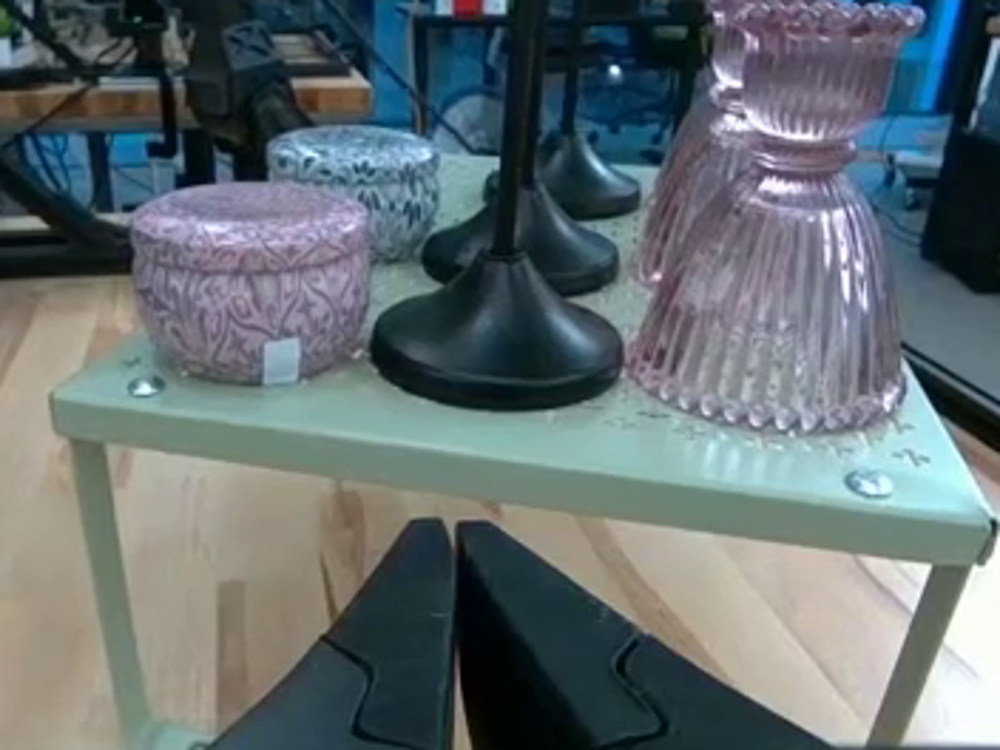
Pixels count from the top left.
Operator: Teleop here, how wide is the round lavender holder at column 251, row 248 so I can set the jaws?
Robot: About 5.9 cm.
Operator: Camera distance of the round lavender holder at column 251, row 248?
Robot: About 22.1 cm.
